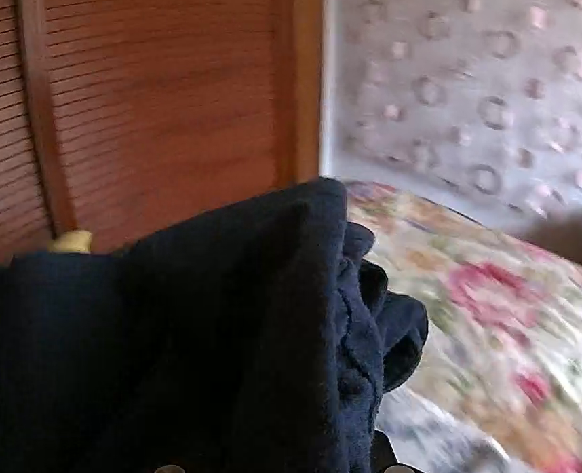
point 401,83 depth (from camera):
1958 mm
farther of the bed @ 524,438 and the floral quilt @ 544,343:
the floral quilt
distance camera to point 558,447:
585 mm
